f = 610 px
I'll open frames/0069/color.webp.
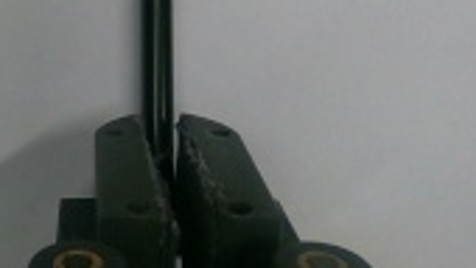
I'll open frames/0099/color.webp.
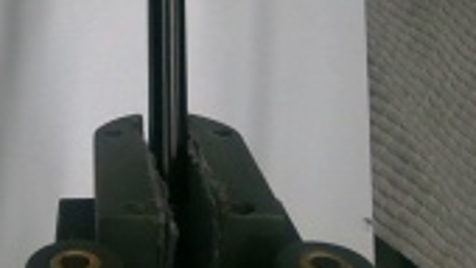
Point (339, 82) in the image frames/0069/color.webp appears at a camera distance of 0.12 m.
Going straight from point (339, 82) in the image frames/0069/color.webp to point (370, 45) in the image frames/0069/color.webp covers 0.01 m.
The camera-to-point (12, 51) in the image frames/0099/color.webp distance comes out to 0.18 m.
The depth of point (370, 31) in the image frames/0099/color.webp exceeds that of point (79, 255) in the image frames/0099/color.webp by 0.25 m.
